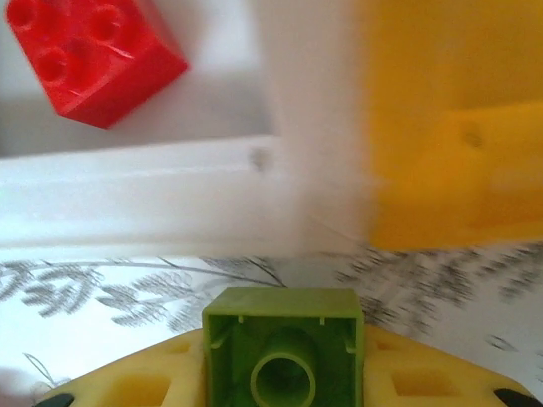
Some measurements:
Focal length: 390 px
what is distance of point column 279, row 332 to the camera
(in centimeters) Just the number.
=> 8.6
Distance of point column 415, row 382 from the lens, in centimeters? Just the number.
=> 7.0
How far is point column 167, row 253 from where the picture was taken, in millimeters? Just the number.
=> 79
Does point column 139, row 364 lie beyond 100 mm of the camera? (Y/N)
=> N.
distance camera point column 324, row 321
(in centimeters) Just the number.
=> 8.6
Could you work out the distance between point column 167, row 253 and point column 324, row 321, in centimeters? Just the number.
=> 3.7
